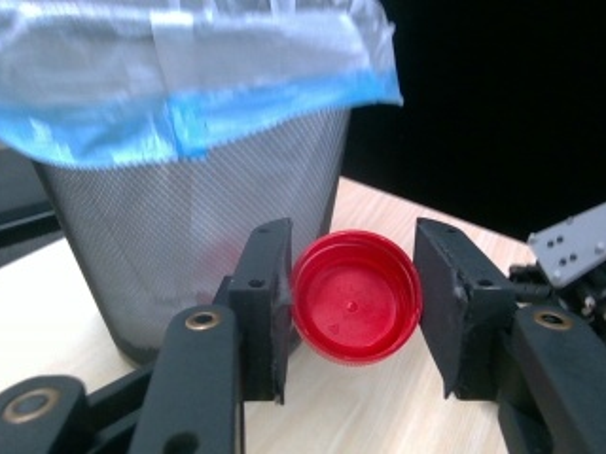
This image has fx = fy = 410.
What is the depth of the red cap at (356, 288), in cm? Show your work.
Real size ≈ 3.0 cm
Endpoints: (356, 229), (356, 364)
Size in pixels = 364 − 229 = 135 px
Depth = focal length × real size ÷ size in pixels = 410 × 3.0 ÷ 135 = 9.1 cm
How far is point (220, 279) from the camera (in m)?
0.261
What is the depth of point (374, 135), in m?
1.436
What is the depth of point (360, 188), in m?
0.607
